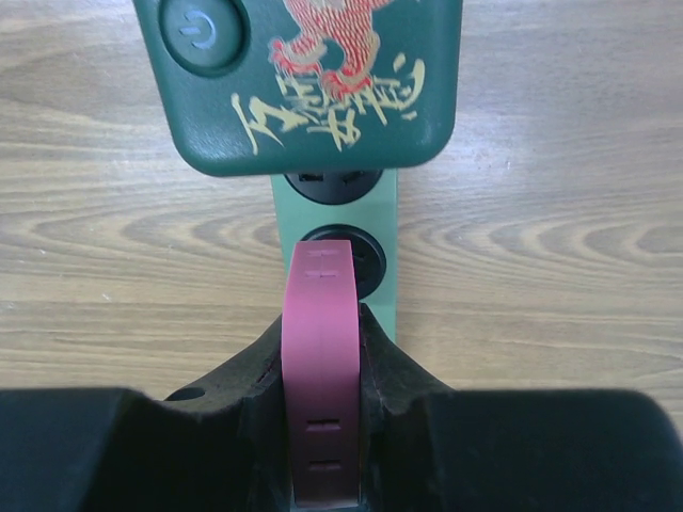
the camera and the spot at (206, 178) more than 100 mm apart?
Yes.

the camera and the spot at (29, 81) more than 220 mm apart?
No.

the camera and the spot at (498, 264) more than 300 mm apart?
No.

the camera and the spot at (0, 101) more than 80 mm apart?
Yes.

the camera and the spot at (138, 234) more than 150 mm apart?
Yes.

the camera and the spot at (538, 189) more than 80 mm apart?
Yes.

